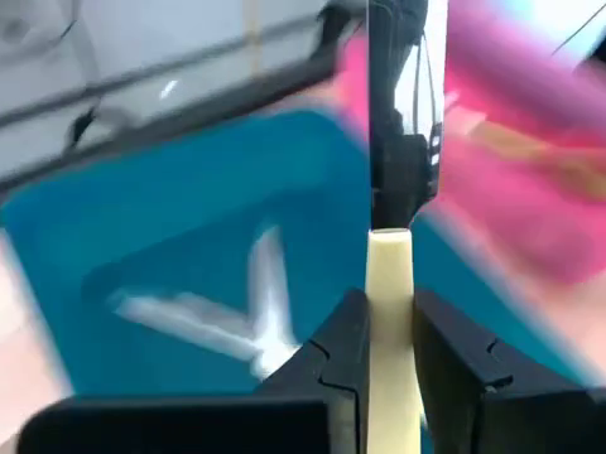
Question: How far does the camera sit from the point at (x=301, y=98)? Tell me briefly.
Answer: About 14 inches from the camera.

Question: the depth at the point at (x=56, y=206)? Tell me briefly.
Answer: Approximately 8 inches.

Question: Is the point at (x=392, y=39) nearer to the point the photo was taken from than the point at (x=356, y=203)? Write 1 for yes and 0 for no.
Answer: 1

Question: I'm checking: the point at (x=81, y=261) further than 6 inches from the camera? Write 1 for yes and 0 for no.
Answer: 1

